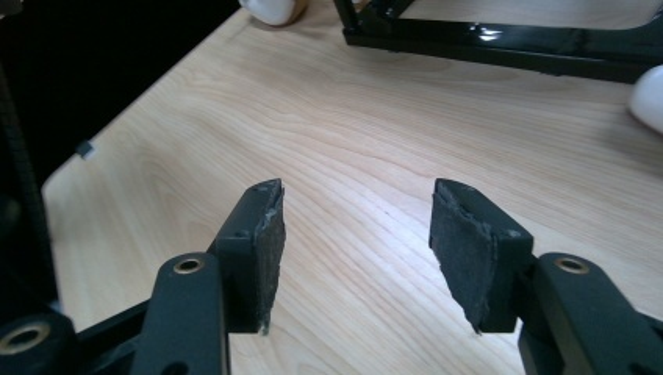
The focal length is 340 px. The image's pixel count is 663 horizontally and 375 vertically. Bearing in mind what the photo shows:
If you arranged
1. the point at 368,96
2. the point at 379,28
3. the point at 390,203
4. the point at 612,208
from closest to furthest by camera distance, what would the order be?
the point at 612,208, the point at 390,203, the point at 368,96, the point at 379,28

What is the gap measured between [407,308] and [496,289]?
10.5 cm

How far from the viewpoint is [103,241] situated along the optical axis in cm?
32.1

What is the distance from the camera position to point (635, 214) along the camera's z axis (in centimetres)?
15.0

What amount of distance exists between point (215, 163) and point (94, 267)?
142 mm

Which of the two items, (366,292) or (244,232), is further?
(366,292)

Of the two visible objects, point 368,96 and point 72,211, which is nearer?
point 368,96

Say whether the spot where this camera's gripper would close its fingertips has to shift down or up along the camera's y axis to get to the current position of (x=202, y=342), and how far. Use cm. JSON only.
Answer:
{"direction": "down", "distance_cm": 1.7}

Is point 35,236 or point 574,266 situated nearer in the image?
point 574,266

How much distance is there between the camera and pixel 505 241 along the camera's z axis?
0.220 ft

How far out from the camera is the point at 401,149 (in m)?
0.230

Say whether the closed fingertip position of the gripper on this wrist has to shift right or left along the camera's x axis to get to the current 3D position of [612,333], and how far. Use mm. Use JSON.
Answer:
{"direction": "right", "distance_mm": 33}

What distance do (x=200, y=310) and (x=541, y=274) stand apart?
0.063 m

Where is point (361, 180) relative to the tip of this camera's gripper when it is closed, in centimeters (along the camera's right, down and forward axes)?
(1.2, -1.1, 11.7)

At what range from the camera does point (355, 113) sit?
27.3 cm

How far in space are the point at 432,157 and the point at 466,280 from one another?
0.145m

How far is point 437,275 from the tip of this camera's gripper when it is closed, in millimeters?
84

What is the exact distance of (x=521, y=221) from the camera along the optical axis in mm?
169

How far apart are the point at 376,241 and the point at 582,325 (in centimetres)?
14.7

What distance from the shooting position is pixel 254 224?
7.4cm

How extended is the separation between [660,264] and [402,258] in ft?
0.347

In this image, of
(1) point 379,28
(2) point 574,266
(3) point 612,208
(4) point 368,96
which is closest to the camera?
(2) point 574,266

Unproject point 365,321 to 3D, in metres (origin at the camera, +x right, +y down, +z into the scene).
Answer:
(0.018, 0.069, 0.174)

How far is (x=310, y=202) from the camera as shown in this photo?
23.8cm

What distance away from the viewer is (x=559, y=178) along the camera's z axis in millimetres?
173

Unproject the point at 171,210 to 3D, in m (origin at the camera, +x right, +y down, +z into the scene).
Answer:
(-0.143, 0.021, 0.304)

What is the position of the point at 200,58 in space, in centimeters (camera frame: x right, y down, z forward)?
(-18.9, -18.8, 49.4)
